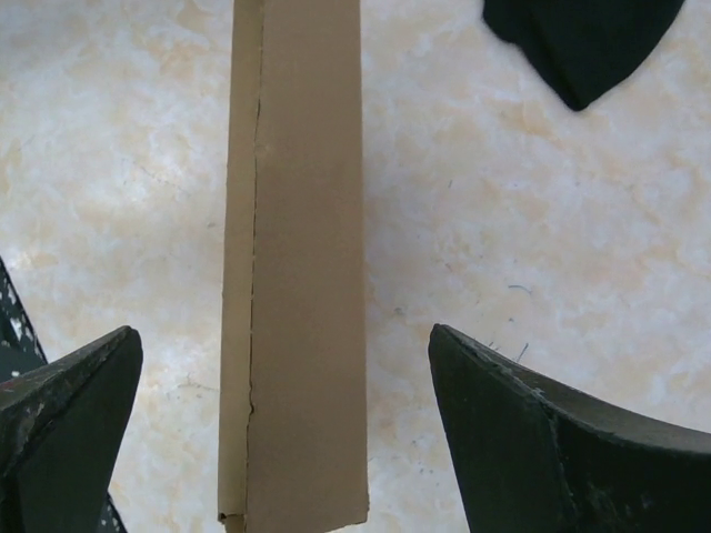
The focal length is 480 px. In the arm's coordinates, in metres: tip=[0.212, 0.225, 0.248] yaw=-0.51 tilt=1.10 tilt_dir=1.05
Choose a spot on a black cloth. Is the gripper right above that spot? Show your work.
Black cloth: at (587, 39)
Where the gripper would land: (284, 341)
Offset right in the image: about 0.266 m
Offset up in the image: about 0.283 m
Image right, in the arm's axes = (cos(yaw), sin(yaw)) = (cos(-0.51), sin(-0.51)) = (0.873, -0.488)
Image up, in the arm's axes = (-sin(yaw), cos(yaw)) = (0.488, 0.873)
Move = offset right * image right + offset up * image up = 0.266 * (0.873, -0.488) + 0.283 * (0.488, 0.873) = (0.370, 0.117) m
Target = tip + move = (0.212, 0.225) + (0.370, 0.117) = (0.582, 0.342) m
Distance to move = sqrt(0.370^2 + 0.117^2) = 0.388 m
Lined up (within 0.02 m)? 0.388 >= 0.02, so no
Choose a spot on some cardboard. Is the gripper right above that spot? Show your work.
Cardboard: at (292, 396)
Where the gripper would land: (284, 341)
Offset right in the image: about 0.003 m
Offset up in the image: about -0.019 m
Image right, in the arm's axes = (cos(yaw), sin(yaw)) = (cos(-0.51), sin(-0.51)) = (0.873, -0.488)
Image up, in the arm's axes = (-sin(yaw), cos(yaw)) = (0.488, 0.873)
Move = offset right * image right + offset up * image up = 0.003 * (0.873, -0.488) + (-0.019) * (0.488, 0.873) = (-0.007, -0.018) m
Target = tip + move = (0.212, 0.225) + (-0.007, -0.018) = (0.205, 0.207) m
Distance to move = sqrt((-0.007)^2 + (-0.018)^2) = 0.019 m
Lined up (within 0.02 m)? 0.019 < 0.02, so yes
